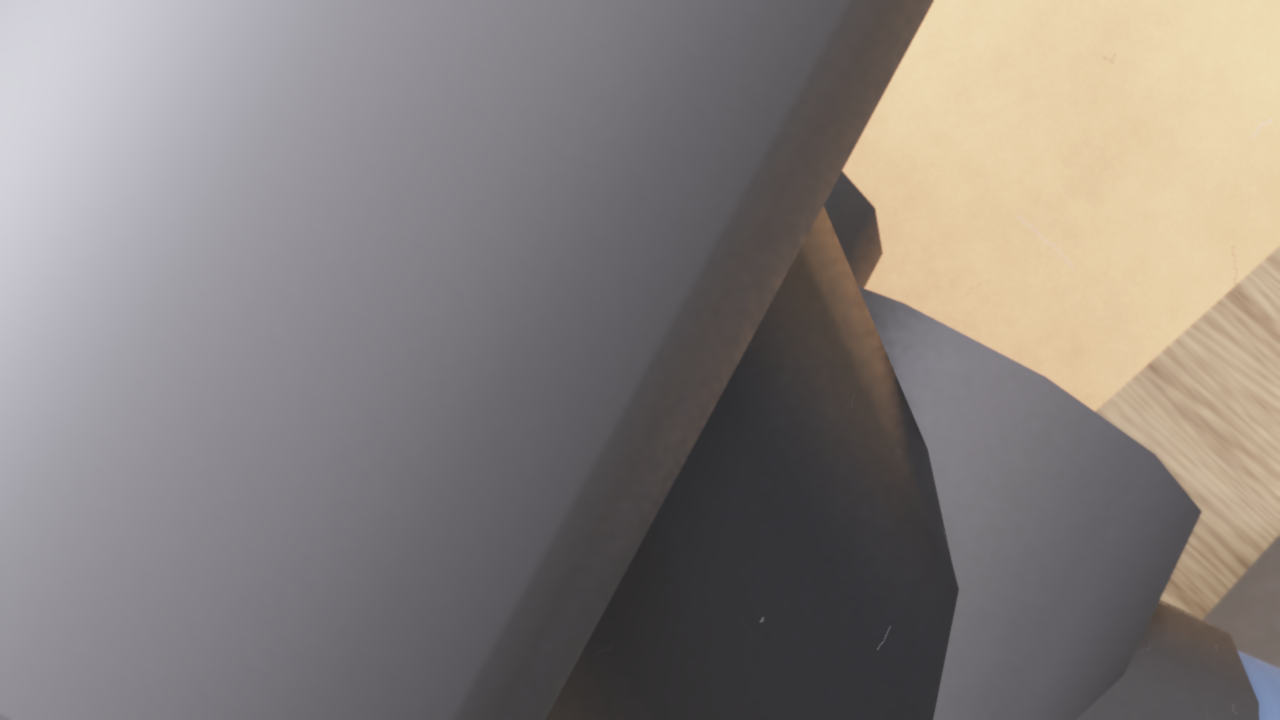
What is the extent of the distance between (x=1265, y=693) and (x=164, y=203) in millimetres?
233

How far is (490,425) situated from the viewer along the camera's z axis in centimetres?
11.7

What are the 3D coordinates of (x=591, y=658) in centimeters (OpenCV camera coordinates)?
(-0.5, 3.3, 18.1)

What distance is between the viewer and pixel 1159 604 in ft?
0.928

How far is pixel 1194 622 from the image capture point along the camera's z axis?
283 mm

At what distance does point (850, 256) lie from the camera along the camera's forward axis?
0.974 feet

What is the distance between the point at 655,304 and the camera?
126 millimetres

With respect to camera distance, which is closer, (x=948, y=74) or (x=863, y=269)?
(x=863, y=269)

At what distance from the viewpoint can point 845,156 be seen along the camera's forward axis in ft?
0.502

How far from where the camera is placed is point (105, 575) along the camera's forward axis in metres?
0.103

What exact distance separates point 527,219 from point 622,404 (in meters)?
0.019

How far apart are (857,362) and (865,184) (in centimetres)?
25.8

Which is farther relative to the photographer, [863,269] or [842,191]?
[863,269]

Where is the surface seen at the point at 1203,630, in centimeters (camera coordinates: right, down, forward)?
(9.8, 4.7, 28.2)

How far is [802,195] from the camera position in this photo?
0.478 feet

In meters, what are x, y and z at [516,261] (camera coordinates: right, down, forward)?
(-0.009, -0.007, 0.115)

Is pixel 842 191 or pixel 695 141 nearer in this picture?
pixel 695 141

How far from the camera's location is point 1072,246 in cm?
43.9

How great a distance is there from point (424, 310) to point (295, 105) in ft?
0.053

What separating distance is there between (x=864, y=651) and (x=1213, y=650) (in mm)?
96

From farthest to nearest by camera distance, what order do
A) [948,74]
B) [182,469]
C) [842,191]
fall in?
[948,74]
[842,191]
[182,469]

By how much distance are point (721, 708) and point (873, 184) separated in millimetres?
265

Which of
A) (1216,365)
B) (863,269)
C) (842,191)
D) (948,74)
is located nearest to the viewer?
(842,191)
